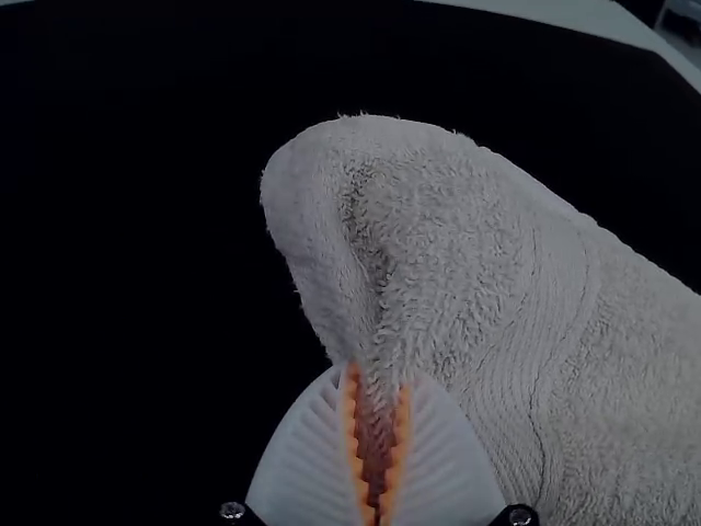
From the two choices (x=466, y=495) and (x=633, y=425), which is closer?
(x=466, y=495)

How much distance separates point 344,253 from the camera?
0.445 feet

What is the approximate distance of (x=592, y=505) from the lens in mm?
135

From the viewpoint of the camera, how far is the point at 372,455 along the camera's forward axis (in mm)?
115

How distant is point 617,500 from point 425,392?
66 millimetres

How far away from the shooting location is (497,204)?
15.0 cm

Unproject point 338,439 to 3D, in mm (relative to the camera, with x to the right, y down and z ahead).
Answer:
(-8, 31, 110)

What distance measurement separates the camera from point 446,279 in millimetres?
138

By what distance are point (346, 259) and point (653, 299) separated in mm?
89

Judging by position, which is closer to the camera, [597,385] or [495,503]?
[495,503]

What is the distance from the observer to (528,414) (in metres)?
0.140

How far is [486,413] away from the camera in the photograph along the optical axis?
136 millimetres

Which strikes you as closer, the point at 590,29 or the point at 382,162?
the point at 382,162

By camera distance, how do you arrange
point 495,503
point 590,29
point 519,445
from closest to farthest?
point 495,503 < point 519,445 < point 590,29

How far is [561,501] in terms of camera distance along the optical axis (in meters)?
0.135

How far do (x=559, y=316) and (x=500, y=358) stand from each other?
21 mm

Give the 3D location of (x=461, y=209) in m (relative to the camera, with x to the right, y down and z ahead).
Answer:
(0.019, -0.016, 0.146)

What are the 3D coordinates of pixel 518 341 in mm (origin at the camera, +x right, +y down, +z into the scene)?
(33, 16, 144)

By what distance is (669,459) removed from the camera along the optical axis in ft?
0.465

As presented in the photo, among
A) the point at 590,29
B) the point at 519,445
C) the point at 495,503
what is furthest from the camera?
the point at 590,29

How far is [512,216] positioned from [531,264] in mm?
13

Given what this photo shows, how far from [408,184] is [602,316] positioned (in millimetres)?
63
